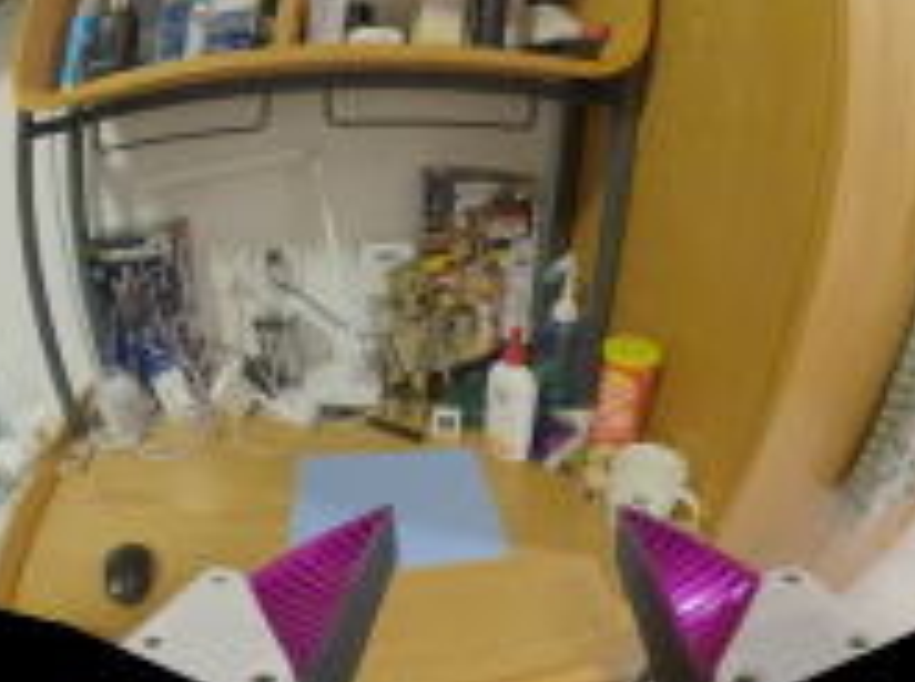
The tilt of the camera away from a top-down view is 62 degrees.
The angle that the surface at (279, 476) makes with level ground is 0 degrees.
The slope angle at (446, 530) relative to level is 0 degrees.
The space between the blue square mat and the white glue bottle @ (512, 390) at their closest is 0.032 m.
